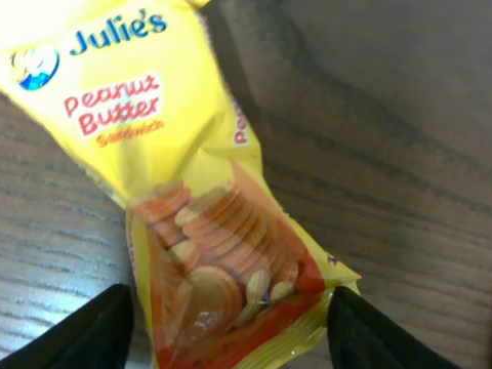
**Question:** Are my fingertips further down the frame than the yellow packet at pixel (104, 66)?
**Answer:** yes

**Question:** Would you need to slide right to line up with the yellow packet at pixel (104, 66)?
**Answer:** no

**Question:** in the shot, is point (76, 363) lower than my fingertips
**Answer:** yes

